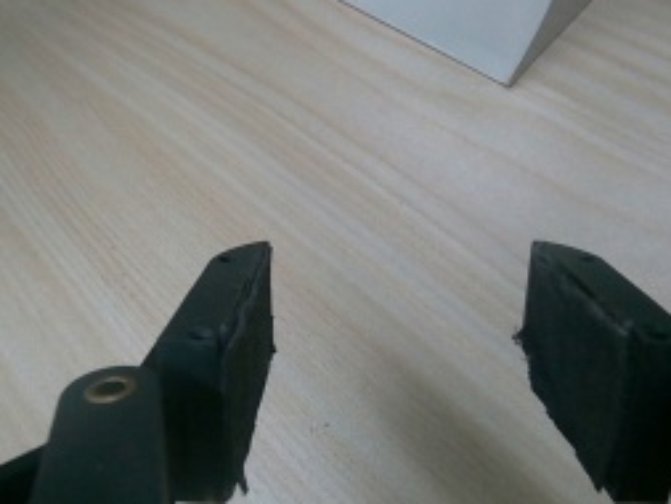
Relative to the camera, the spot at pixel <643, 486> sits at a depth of 2.9 inches.
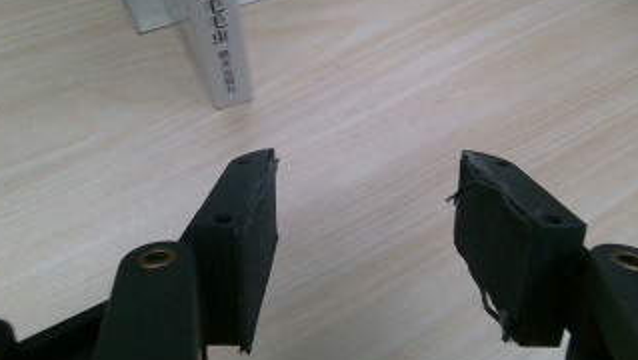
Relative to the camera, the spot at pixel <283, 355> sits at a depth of 5.5 inches.
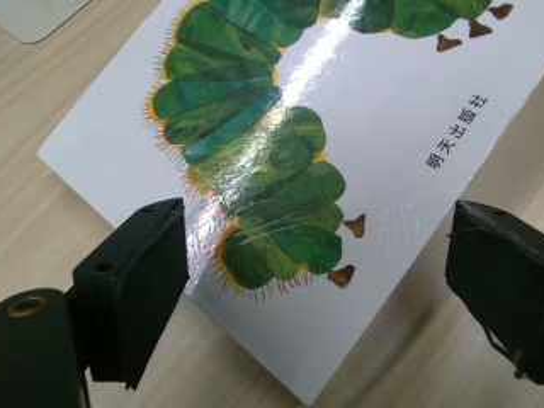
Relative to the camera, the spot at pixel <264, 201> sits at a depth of 4.4 inches.
